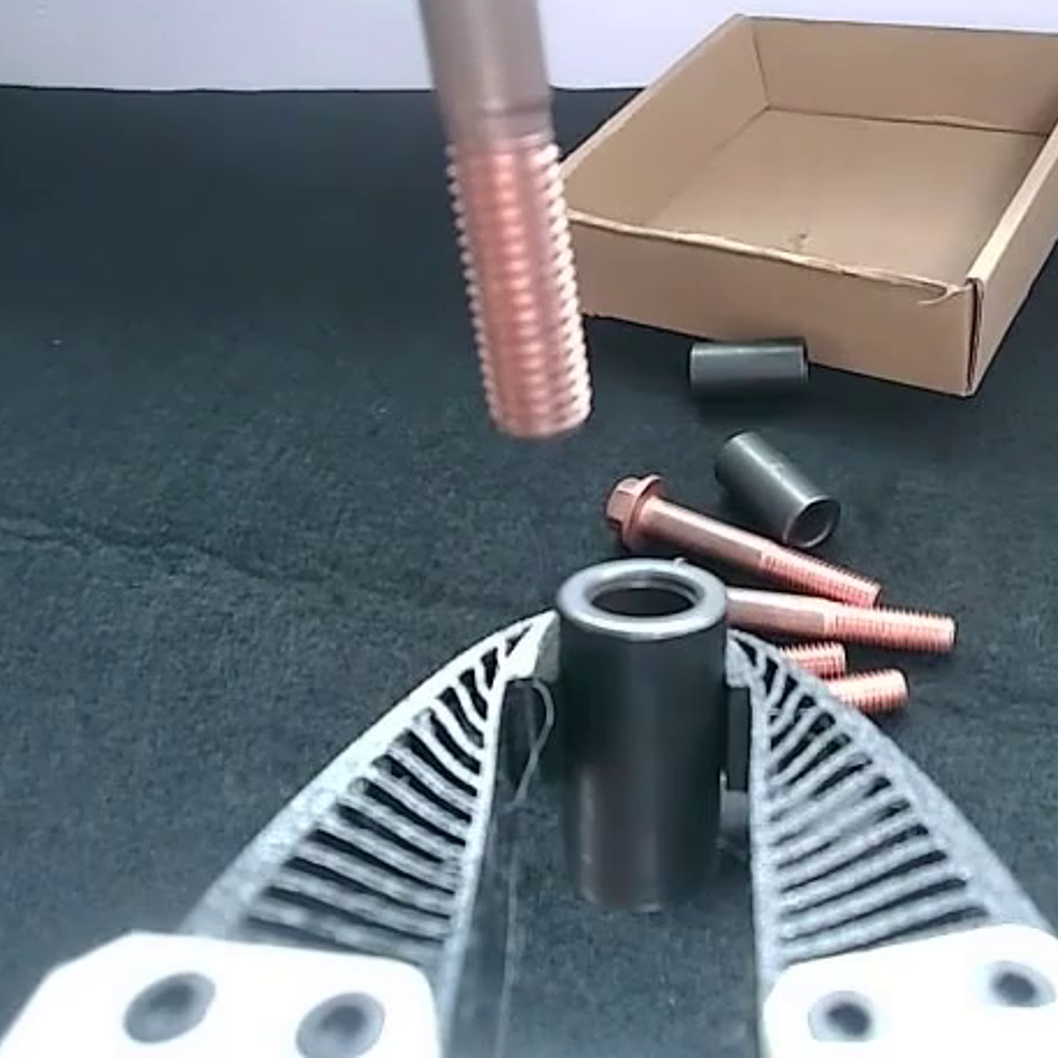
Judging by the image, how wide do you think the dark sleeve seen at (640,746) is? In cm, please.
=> 1.9 centimeters.
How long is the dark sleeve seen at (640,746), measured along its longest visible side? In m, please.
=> 0.042 meters.
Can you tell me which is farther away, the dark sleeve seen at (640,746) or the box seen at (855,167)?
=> The box.
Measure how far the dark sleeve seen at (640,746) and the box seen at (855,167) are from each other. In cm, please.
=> 33.8 centimeters.
